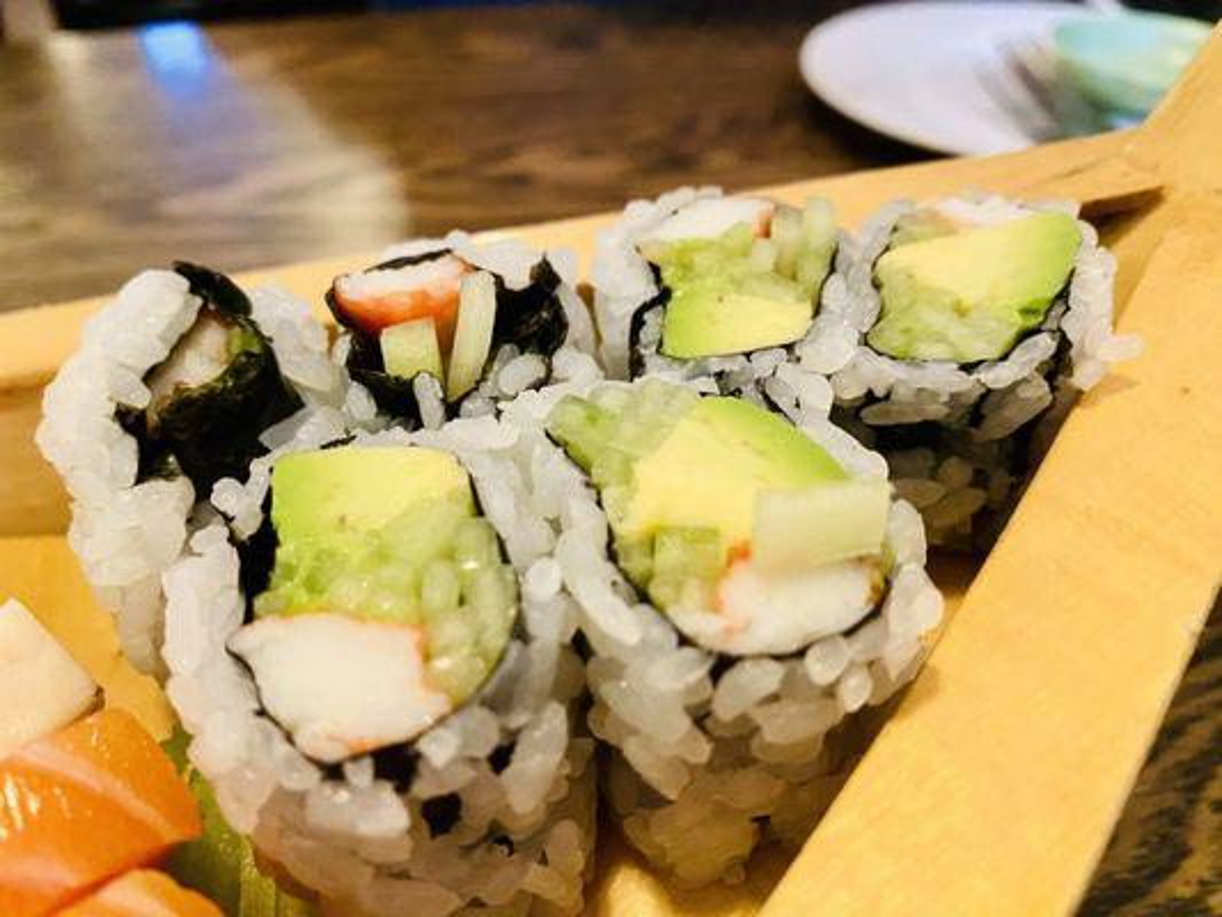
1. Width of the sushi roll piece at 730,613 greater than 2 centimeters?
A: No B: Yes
B
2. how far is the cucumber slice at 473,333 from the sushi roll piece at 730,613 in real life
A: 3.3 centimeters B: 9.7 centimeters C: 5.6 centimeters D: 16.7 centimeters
C
